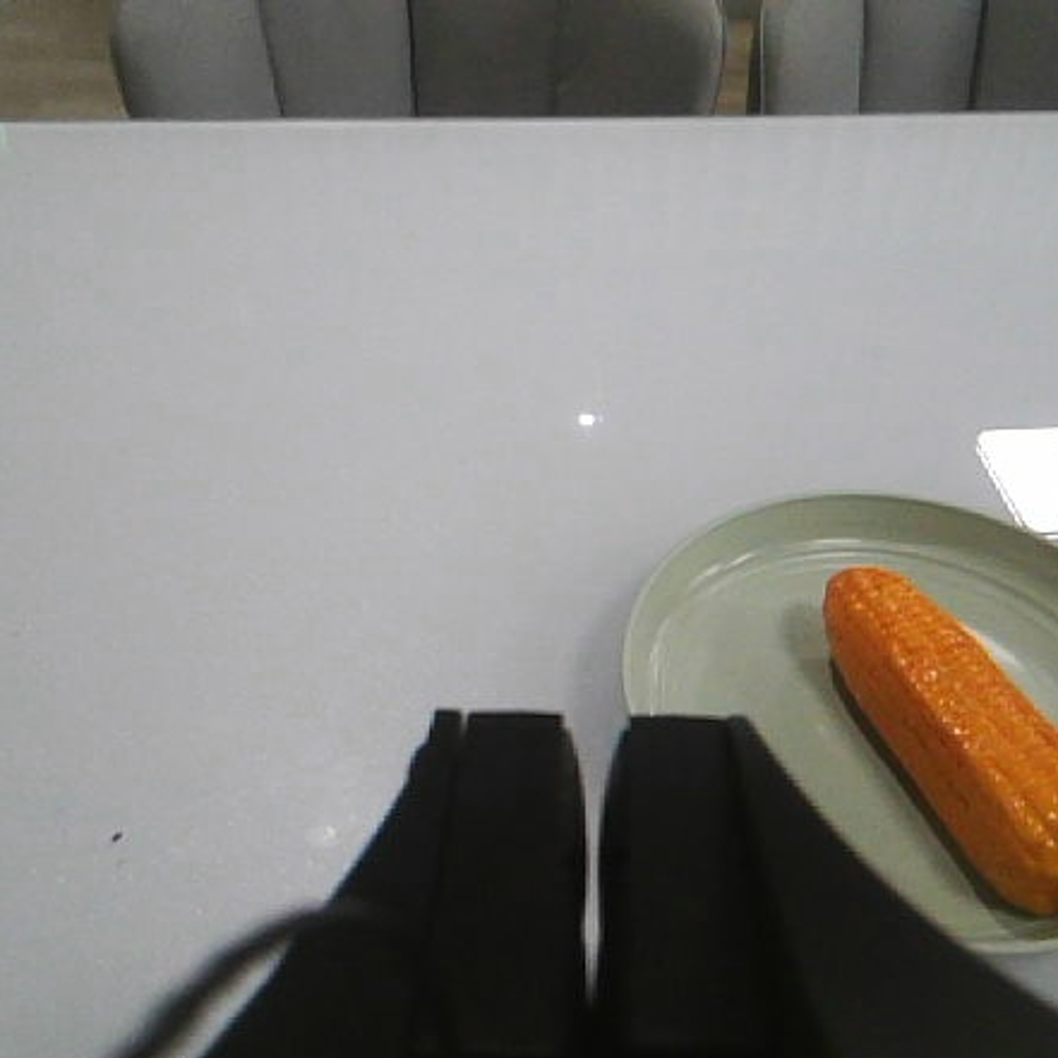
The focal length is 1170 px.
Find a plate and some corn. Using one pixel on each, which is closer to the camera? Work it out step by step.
Plate: at (723, 636), depth ≈ 43.4 cm
Corn: at (1001, 773), depth ≈ 34.7 cm
Comparison: 34.7 < 43.4
Answer: corn
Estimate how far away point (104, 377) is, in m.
0.577
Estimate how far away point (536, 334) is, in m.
0.623
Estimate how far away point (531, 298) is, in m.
0.651
